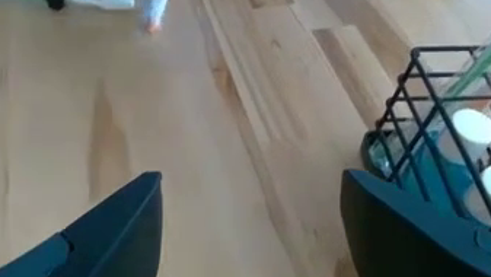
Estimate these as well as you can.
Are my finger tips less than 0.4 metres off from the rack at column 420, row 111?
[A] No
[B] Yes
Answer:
[B] Yes
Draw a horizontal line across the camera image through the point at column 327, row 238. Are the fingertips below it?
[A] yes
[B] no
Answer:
[B] no
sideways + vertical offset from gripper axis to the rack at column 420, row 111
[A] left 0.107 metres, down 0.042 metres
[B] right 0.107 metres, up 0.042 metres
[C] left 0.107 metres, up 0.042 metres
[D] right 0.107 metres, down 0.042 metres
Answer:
[D] right 0.107 metres, down 0.042 metres
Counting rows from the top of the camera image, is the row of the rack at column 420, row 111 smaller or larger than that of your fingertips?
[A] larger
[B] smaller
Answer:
[B] smaller
